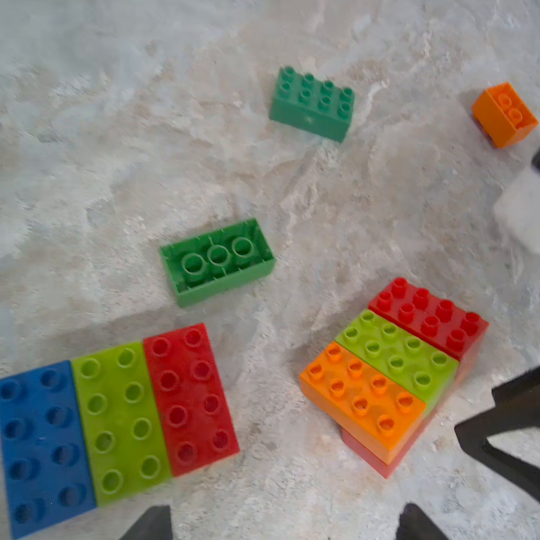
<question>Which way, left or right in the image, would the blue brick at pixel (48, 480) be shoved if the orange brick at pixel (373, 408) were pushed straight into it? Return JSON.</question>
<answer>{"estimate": "left"}</answer>
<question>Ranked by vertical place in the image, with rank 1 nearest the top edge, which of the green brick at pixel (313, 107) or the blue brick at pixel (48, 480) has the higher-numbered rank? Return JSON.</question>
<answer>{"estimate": "the blue brick"}</answer>
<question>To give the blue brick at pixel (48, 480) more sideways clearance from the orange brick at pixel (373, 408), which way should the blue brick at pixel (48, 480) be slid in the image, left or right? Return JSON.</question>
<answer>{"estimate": "left"}</answer>
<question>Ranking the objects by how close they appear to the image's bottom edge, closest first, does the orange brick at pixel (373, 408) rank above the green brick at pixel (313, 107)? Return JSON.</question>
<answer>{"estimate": "yes"}</answer>
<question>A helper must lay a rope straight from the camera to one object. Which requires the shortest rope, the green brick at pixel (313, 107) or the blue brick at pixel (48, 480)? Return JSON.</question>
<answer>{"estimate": "the blue brick"}</answer>
